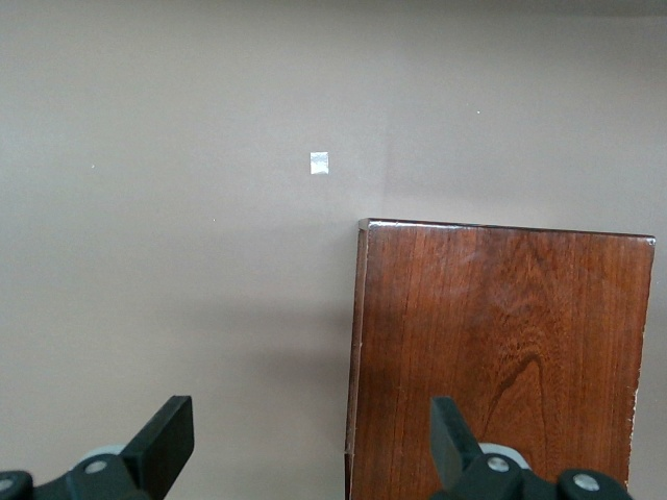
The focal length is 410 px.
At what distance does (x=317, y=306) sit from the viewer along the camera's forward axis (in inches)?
22.56

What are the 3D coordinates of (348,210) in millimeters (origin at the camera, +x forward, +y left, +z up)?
(564, -16, 61)

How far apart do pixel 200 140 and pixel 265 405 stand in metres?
0.39

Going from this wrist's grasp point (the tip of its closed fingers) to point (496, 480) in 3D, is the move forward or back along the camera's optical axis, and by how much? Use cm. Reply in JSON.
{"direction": "back", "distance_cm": 6.7}

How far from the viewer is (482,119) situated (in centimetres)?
55.5

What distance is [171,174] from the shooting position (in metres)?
0.56

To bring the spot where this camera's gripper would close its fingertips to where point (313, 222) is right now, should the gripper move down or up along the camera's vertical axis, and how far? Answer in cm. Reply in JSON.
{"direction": "up", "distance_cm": 10.7}

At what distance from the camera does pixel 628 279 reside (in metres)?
0.36

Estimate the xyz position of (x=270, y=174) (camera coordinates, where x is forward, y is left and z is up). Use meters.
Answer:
(0.560, 0.092, 0.111)

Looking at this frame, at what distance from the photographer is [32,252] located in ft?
1.86

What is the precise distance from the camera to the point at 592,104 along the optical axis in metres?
0.55

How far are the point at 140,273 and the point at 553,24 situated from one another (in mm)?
668

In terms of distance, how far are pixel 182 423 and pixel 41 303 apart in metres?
0.57

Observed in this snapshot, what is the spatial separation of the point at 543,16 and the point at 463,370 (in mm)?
494

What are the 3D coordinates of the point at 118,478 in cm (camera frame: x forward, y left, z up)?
(10.0, 5.5, -5.6)

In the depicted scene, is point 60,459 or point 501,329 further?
point 60,459

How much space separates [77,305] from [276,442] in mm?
348

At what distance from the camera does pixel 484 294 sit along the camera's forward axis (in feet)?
1.18

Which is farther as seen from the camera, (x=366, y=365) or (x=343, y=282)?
(x=343, y=282)

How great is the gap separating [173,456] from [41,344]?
1.910 feet

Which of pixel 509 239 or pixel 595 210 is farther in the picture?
pixel 595 210

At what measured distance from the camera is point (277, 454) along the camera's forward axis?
1.930 ft

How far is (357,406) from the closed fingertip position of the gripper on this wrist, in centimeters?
21.9

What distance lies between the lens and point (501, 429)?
0.37m

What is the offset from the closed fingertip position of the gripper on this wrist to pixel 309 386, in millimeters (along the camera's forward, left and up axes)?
(417, 30, -129)
